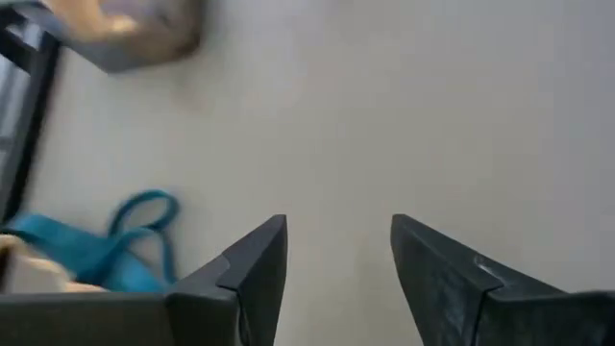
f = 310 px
Input: Estimate how far the surface at (57, 268) lies from the surface at (413, 285) in the physical scene. No need to be exact.
Output: roughly 30 cm
Input: Is the surface at (57, 268) in excess of 50 cm from the lens?
Output: nope
Input: Camera-wise, the surface at (413, 285) or the surface at (220, 124), which is closer?
Output: the surface at (413, 285)
Input: Which is closest to the camera between the surface at (411, 306) and the surface at (49, 165)?
Output: the surface at (411, 306)
Input: Please tell me the depth of the surface at (258, 243) as seen from the camera. No need to be exact.
Output: roughly 8 cm
Input: Tell me how far into the scene the surface at (404, 111) sits, measured from the camera. No need to be exact.
Output: roughly 27 cm
Input: Please give distance of the surface at (411, 306) from the surface at (404, 111). No need to be exact.
Output: roughly 21 cm
